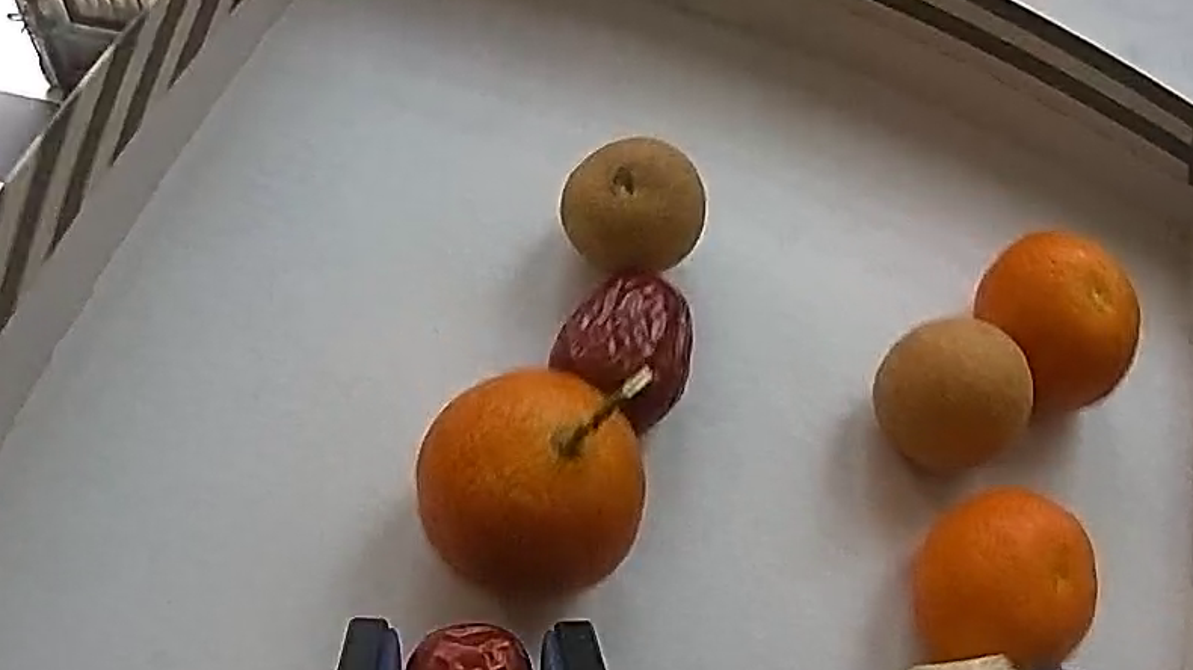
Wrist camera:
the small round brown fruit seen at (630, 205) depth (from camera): 14 cm
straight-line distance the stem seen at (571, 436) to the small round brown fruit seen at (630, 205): 5 cm
